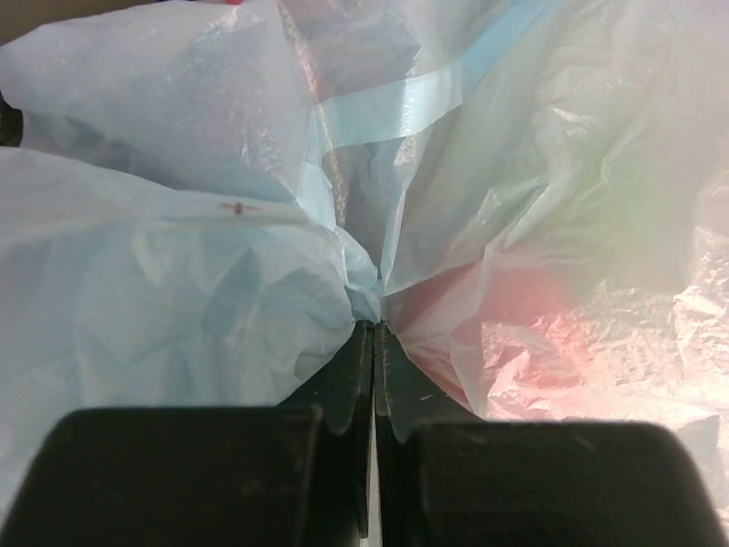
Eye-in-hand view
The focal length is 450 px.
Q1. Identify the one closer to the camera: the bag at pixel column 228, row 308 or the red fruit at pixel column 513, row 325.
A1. The bag.

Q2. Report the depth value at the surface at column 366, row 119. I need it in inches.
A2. Around 5.9 inches.

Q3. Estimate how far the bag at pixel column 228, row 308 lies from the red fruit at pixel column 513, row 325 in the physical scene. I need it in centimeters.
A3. Around 9.9 centimeters.

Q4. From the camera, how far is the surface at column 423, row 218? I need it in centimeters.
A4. Around 15.5 centimeters.

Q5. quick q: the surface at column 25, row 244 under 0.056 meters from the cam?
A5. No.

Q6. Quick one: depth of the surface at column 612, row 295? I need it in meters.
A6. Around 0.174 meters.

